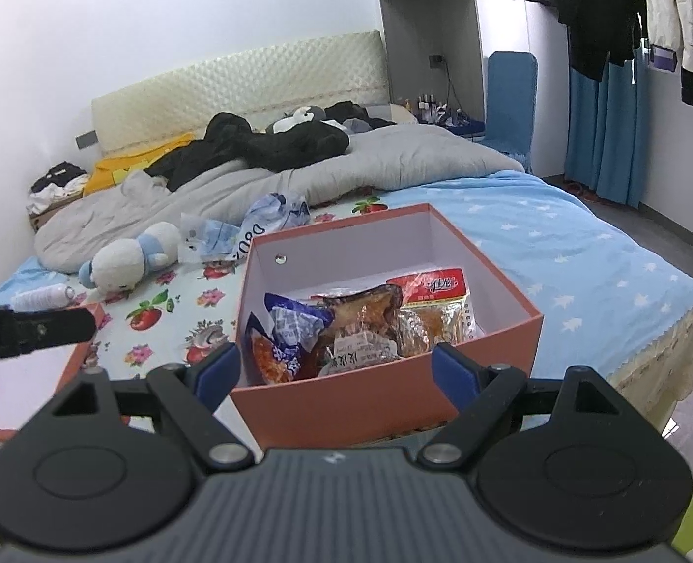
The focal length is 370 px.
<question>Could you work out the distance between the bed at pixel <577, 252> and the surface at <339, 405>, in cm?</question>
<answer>54.4</answer>
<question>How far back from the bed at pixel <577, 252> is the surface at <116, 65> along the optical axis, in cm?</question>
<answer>97.9</answer>
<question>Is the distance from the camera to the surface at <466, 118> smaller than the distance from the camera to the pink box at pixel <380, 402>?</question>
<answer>Nope</answer>
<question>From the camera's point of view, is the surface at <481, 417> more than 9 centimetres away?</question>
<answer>Nope</answer>
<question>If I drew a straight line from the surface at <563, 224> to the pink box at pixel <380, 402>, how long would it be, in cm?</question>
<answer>61.7</answer>
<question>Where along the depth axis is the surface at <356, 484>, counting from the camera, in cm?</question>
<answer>5.1</answer>
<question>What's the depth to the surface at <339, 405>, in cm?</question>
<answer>31.7</answer>
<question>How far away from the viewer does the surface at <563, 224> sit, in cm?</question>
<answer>68.8</answer>
